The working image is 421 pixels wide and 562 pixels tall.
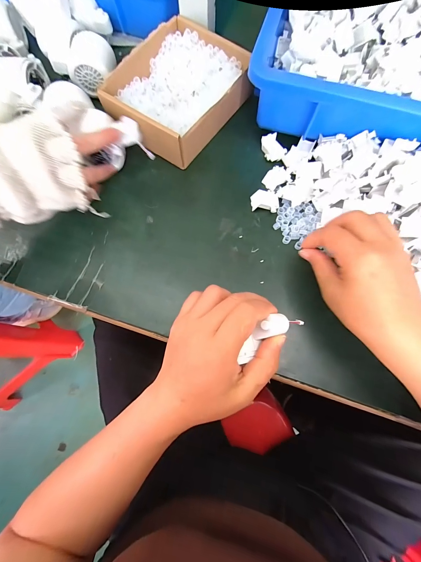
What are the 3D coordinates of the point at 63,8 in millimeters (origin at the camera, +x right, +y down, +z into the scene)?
(-196, -364, 335)

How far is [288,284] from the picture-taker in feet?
0.956

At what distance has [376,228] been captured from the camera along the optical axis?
22.0cm

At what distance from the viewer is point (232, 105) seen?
1.119 ft

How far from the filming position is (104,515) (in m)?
0.240

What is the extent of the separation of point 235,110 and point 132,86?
142 mm

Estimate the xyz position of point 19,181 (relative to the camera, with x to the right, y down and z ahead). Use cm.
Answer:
(-18.6, -9.6, 24.5)

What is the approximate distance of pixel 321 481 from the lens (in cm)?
40.0

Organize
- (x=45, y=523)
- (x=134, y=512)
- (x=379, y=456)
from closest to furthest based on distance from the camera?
(x=45, y=523) → (x=134, y=512) → (x=379, y=456)

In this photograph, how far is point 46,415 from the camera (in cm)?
101.6

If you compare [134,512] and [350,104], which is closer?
[350,104]

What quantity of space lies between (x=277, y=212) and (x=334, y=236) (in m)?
0.094

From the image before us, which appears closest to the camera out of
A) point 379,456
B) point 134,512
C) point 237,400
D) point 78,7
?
point 237,400

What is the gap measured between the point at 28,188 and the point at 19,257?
0.327ft

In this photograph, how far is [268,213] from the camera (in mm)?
317

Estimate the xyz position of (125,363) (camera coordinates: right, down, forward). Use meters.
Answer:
(-0.140, 0.137, 0.415)

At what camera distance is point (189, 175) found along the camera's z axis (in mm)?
336

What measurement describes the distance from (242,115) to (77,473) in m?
0.468

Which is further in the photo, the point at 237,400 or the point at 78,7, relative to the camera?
the point at 78,7

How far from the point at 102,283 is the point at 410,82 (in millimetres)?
417

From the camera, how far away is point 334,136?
31.4 centimetres

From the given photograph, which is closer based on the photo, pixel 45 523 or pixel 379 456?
pixel 45 523

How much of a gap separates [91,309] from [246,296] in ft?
0.585
